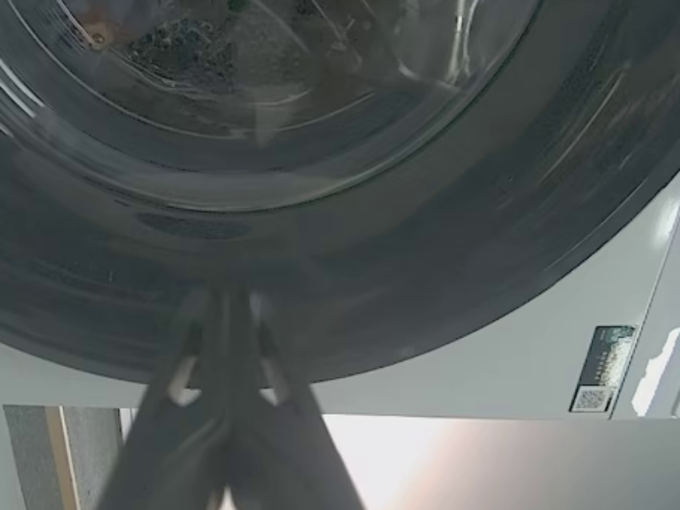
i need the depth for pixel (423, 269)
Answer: 39.3 cm
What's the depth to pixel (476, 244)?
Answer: 38.9 cm
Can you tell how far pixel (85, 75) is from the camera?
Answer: 38.7 cm
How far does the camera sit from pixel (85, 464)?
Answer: 151.9 cm
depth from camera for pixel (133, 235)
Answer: 39.5 cm
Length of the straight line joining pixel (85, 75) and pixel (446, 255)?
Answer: 21.7 cm
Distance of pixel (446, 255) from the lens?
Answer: 39.3 cm
